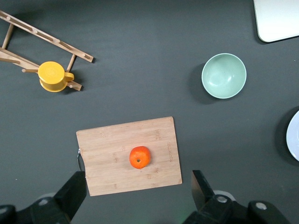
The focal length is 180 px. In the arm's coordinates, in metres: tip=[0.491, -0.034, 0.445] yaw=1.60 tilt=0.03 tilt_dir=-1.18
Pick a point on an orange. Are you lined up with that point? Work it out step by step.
Orange: at (139, 157)
Where the gripper would land: (151, 119)
Offset right in the image ≈ -0.037 m
Offset up in the image ≈ -0.111 m
Image right, in the arm's axes = (cos(yaw), sin(yaw)) = (cos(1.60), sin(1.60)) = (-0.029, 1.000)
Image up, in the arm's axes = (-sin(yaw), cos(yaw)) = (-1.000, -0.029)
Move = offset right × image right + offset up × image up = -0.037 × (-0.029, 1.000) + (-0.111) × (-1.000, -0.029) = (0.112, -0.034) m
New position = tip + move = (0.491, -0.034) + (0.112, -0.034) = (0.603, -0.068) m
Length of the move = √(0.112² + (-0.034)²) = 0.117 m
Lined up (within 0.02 m)? 0.117 ≥ 0.02, so no
